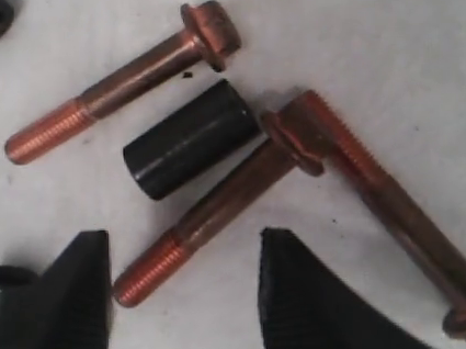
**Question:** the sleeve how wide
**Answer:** 1.7 centimetres.

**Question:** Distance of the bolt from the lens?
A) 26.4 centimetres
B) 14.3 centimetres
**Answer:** B

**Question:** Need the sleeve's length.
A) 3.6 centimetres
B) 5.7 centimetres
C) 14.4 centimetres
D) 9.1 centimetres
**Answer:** A

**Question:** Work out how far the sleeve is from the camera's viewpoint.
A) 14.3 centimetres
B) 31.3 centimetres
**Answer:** A

